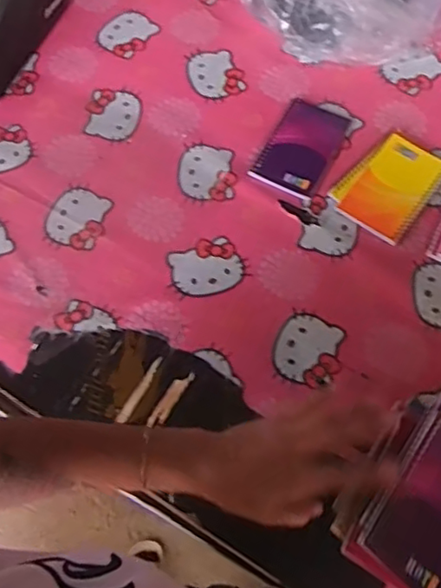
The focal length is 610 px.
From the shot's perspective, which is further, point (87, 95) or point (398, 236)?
point (87, 95)

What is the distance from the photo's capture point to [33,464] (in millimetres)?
476

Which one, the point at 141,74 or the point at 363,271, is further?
the point at 141,74

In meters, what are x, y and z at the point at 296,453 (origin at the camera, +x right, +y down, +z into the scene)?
(0.064, 0.133, 0.507)

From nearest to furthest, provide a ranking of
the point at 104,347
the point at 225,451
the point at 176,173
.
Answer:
the point at 225,451 → the point at 104,347 → the point at 176,173

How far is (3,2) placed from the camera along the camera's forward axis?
31.49 inches

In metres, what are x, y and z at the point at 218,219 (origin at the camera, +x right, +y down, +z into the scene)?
(-0.002, -0.090, 0.742)

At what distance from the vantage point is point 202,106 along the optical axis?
2.669ft

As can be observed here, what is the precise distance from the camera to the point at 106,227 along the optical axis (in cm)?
74.6

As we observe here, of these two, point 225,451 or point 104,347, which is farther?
point 104,347

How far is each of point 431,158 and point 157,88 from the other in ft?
1.22

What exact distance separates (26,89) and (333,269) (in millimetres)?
487

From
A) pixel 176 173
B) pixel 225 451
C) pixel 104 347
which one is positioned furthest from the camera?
pixel 176 173

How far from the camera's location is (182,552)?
1.46 meters

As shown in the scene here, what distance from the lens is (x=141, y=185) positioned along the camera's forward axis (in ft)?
2.52

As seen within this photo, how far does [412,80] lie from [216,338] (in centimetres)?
44.5

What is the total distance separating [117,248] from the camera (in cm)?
73.4

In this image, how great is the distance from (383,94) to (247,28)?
0.21 metres

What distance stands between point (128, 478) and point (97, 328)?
0.23 meters

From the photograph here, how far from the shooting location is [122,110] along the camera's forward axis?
32.19 inches

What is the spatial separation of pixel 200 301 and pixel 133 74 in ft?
1.16

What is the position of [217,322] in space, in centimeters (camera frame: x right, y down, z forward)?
(-0.4, 3.2, 68.7)

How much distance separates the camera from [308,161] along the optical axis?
766mm
